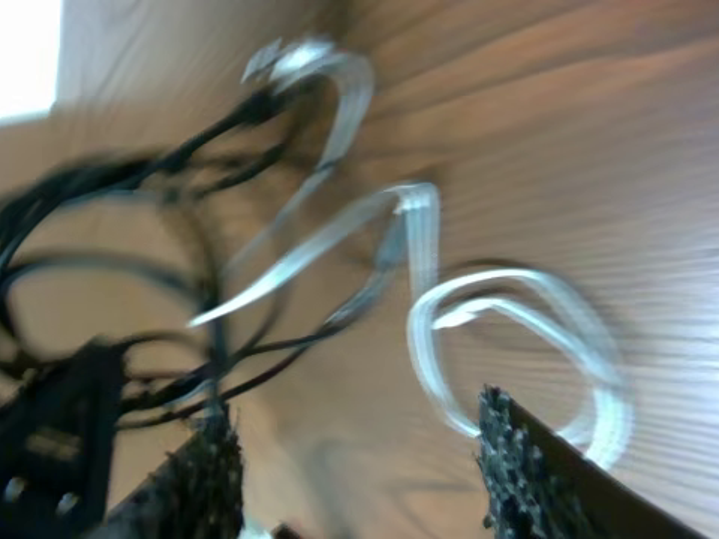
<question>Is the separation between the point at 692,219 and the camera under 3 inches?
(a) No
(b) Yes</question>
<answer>(a) No</answer>
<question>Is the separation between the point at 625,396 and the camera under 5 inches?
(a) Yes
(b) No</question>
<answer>(b) No</answer>
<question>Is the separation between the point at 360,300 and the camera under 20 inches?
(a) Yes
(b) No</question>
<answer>(a) Yes</answer>
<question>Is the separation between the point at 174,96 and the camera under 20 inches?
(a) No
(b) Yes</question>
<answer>(b) Yes</answer>
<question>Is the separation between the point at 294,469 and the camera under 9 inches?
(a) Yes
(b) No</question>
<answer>(b) No</answer>
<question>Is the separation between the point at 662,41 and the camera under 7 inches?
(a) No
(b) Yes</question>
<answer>(b) Yes</answer>
